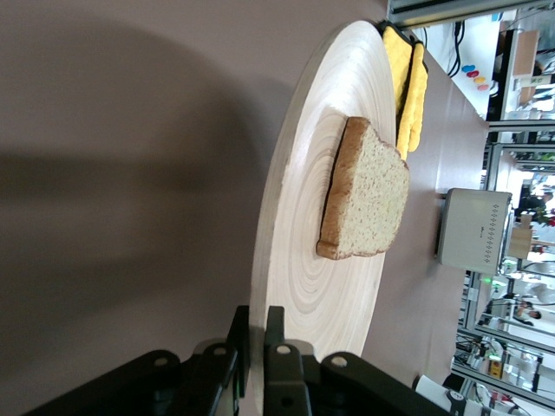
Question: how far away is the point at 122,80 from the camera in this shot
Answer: 24.1 centimetres

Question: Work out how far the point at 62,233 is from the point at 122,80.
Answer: 11.5 centimetres

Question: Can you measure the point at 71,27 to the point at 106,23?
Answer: 2.3 centimetres

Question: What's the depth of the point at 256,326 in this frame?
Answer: 13.7 centimetres

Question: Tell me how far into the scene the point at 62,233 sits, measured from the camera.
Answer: 22.3 centimetres

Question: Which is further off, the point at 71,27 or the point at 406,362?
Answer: the point at 406,362

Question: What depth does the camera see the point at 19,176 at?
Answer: 20.0 centimetres

